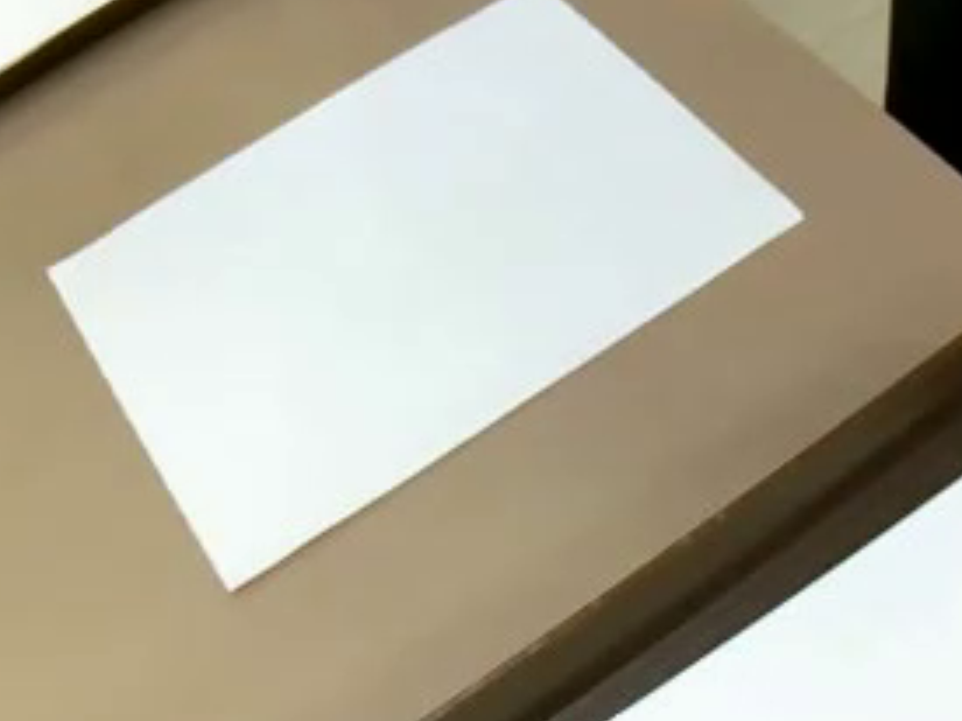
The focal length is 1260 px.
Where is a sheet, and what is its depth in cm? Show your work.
Location: (330, 309)
Endpoints: (137, 432), (665, 96)
Span in pixels = sqrt((665 - 137)^2 + (432 - 96)^2) = 626 px
Actual span ≈ 29.2 cm
Depth = focal length * actual span / span in pixels = 1260 * 29.2 / 626 = 58.8 cm
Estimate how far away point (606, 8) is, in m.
0.629
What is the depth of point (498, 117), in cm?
60.1
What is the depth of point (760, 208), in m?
0.552
